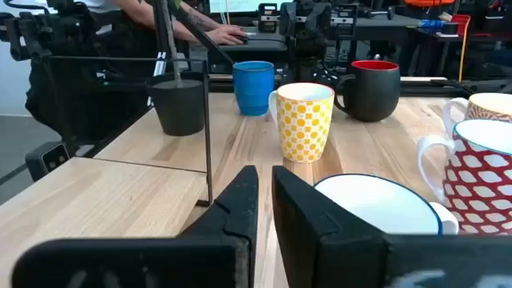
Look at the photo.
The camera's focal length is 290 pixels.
Question: If the screen darkens row by row starting at the bottom, which of the red-and-white patterned mug near (477,193) or the handle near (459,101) goes dark first?
Answer: the red-and-white patterned mug

Question: If you listed the objects in the order a Hebrew reader scans a line, which comes last, the yellow-dotted mug near (300,103) or the red-and-white patterned mug near (477,193)?
Answer: the yellow-dotted mug

Question: If objects were handed over in order from the top of the image to the bottom, which of the handle or the red-and-white patterned mug near (477,193) would be handed over first?
Answer: the handle

Question: When the red-and-white patterned mug near (477,193) is dragged toward the photo's centre, which side of it leads, left or right?
Answer: left

Question: If the handle were moved halfway toward the yellow-dotted mug near (300,103), would it then be left of the yellow-dotted mug near (300,103) in the camera's view?
Answer: no

Question: For a narrow frame that holds only half the photo, right or left, which half should go in so the handle is excluded?
Answer: left

